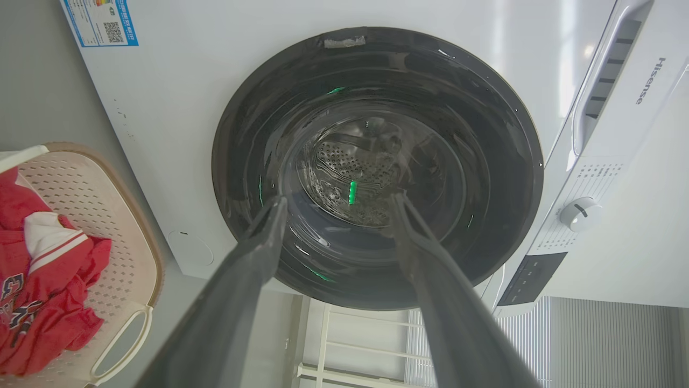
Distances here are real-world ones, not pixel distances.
Q: How distant is the spot at pixel x=230, y=127 from the spot at pixel x=480, y=55?
A: 346 millimetres
Q: Camera distance of the spot at pixel x=289, y=184?
A: 479 millimetres
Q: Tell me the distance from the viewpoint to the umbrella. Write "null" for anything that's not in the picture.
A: null
Q: I need the depth offset of the spot at pixel x=499, y=265 relative to the basket at x=81, y=189, please. Write "null" for anything that's not in the picture.
A: 69 millimetres
